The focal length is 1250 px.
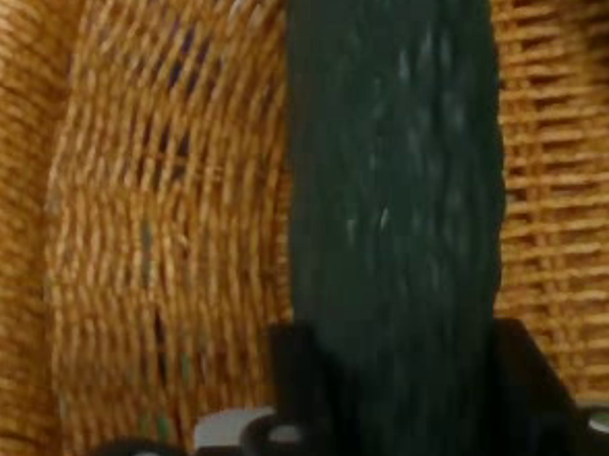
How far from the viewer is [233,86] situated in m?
0.292

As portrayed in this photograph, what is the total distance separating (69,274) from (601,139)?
0.384 ft

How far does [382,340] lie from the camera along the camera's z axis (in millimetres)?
175

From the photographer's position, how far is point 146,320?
0.273 m

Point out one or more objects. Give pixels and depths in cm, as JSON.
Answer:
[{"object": "cucumber", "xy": [390, 171], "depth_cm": 17.6}]

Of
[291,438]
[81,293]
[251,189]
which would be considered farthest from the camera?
[251,189]

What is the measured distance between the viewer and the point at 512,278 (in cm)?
27.2

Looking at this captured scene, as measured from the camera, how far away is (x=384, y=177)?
0.578 ft

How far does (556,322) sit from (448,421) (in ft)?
0.327

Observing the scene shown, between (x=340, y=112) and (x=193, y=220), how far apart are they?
112mm

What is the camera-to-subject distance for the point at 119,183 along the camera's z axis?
27.4 centimetres

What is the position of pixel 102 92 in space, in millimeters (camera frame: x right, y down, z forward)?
(-43, -29, 268)

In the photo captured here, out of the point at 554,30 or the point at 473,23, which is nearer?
the point at 473,23

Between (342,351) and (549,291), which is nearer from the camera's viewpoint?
(342,351)

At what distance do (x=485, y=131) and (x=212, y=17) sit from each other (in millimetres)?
122

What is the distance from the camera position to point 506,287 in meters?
0.273

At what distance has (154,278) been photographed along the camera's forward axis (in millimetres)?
278

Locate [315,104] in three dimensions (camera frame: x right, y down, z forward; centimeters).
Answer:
(0.2, -1.8, 18.4)
